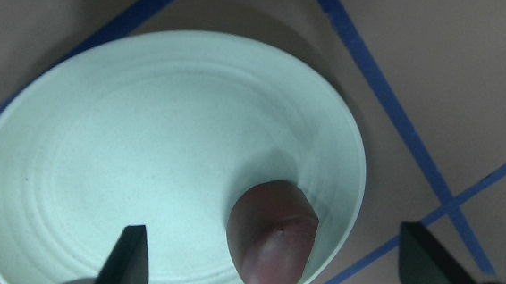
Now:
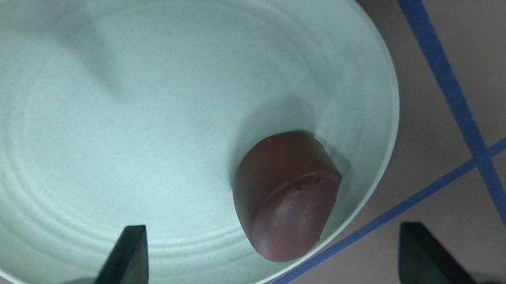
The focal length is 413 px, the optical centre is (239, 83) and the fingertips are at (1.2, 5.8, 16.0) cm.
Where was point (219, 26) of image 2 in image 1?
[215, 93]
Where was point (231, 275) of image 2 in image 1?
out of view
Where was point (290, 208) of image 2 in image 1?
[274, 247]
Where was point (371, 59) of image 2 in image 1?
[339, 121]
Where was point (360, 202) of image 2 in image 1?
[338, 243]
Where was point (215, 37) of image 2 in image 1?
[211, 102]
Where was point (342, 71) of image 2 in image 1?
[317, 130]
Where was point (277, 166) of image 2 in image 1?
[263, 210]
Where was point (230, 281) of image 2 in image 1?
out of view
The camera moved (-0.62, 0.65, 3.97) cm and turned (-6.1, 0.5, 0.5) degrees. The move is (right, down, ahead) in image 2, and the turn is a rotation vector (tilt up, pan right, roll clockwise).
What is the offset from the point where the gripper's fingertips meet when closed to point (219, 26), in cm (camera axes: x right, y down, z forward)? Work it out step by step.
In image 1: (215, 93)
Lens distortion: small
With the camera's turn undone = (215, 93) rotated by (6.1, -0.5, -0.5) degrees = (211, 49)
Parallax in y = 49 - 26 = 23 px
Pixels from centre = 49 - 83 = -34 px
Depth = (focal length * move down - pixels from centre * move ahead) / parallax = (413 * 0.65 - (-34) * 3.97) / 23 = (268.45 - (-134.98)) / 23 = 403.43 / 23 = 17.5 cm
Right of the camera = (x - centre x) * depth / focal length = (219 - 239) * 17.5 / 413 = -0.8 cm
Down from the camera = (y - centre y) * depth / focal length = (26 - 83) * 17.5 / 413 = -2.4 cm
Offset = (right, down, depth) - fingertips = (-0.8, -2.4, 17.5) - (1.2, 5.8, 16.0) = (-2.0, -8.2, 1.5) cm
Is that point where the fingertips would close? no
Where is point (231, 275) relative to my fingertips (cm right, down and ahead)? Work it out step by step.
In image 1: out of view, so can't triangulate
Depth by eye ≈ 23.4 cm
Right of the camera = (x - centre x) * depth / focal length = (231 - 239) * 23.4 / 413 = -0.5 cm
Down from the camera = (y - centre y) * depth / focal length = (275 - 83) * 23.4 / 413 = 10.9 cm
Offset = (right, down, depth) - fingertips = (-0.5, 10.9, 23.4) - (1.2, 5.8, 16.0) = (-1.7, 5.1, 7.4) cm
Is that point where the fingertips would close? no
